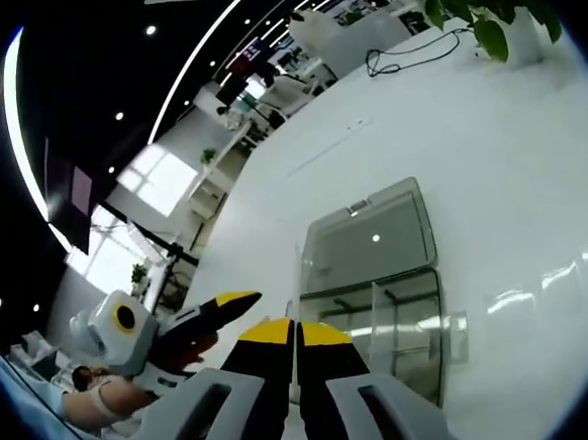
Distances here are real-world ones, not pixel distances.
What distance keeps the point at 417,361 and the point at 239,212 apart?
2.184 feet

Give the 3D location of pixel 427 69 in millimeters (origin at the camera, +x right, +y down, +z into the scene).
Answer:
(333, -382, 355)

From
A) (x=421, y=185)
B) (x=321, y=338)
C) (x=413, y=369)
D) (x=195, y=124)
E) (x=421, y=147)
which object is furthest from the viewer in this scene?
(x=195, y=124)

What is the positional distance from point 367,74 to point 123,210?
516.5 cm

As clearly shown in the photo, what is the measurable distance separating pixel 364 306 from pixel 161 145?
607.8 centimetres

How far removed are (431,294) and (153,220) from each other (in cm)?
517.3

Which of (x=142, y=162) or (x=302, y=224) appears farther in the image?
(x=142, y=162)

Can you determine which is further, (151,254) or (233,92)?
(233,92)

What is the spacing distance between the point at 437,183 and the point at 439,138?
8.7cm

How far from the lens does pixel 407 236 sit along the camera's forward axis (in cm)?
18.7

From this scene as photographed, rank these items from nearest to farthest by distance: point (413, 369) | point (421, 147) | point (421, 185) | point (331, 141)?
point (413, 369) → point (421, 185) → point (421, 147) → point (331, 141)

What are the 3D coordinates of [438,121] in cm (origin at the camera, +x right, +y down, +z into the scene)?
(23.1, -15.9, 25.8)

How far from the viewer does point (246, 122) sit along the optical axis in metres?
3.771

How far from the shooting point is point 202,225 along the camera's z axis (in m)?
4.815

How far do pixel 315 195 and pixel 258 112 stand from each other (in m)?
3.591

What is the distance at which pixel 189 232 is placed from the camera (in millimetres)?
4585

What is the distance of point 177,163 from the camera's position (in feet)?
15.839

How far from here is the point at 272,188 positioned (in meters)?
0.612

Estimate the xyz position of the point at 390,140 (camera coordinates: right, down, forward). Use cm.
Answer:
(16.8, -13.9, 32.8)

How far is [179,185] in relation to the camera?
4.732 metres

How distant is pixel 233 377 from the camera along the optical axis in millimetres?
52

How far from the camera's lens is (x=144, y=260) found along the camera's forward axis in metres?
3.705
